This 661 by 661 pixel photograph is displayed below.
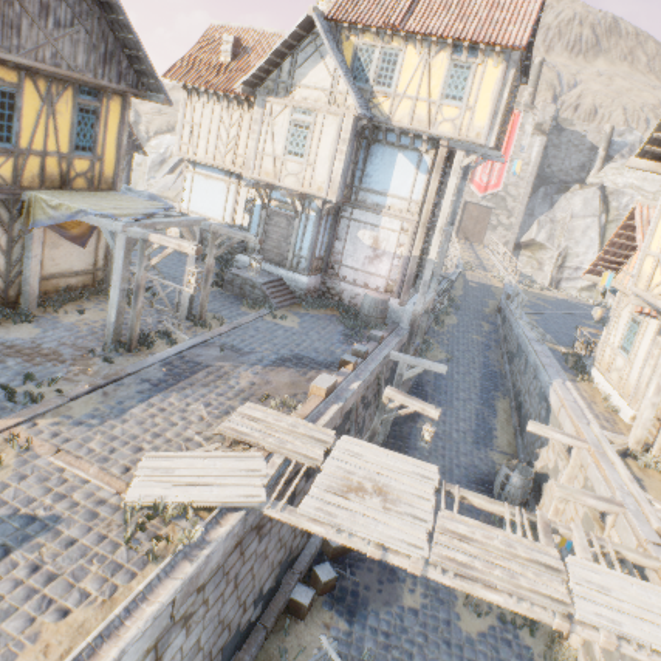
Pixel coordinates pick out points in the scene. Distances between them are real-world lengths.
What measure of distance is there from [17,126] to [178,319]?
6.17m

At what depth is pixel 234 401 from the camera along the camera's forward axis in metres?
11.1

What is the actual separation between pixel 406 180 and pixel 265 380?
9.22m

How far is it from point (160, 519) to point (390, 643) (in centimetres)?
570

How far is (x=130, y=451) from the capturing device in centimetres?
892

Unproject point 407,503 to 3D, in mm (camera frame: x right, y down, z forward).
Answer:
(1339, 2878, 8698)

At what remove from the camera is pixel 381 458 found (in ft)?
31.9

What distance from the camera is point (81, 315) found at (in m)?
13.6

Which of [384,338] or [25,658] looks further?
[384,338]

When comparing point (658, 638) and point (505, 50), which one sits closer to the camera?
point (658, 638)

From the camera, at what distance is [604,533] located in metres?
10.4

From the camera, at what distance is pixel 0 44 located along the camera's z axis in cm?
1013

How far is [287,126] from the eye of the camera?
17.3 m

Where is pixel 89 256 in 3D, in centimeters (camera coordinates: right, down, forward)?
(-703, -226, 1478)

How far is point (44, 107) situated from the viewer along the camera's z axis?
11.8 meters

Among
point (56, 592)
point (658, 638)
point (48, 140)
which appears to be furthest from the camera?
point (48, 140)

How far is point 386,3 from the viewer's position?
15.8 meters

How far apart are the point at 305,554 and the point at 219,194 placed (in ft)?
50.2

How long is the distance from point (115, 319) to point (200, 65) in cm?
1339

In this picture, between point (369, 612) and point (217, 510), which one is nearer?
point (217, 510)

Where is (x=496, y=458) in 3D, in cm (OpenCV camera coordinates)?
(578, 435, 1742)

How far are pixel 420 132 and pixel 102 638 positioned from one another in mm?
15379

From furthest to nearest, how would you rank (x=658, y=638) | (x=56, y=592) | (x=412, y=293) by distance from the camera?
(x=412, y=293), (x=658, y=638), (x=56, y=592)
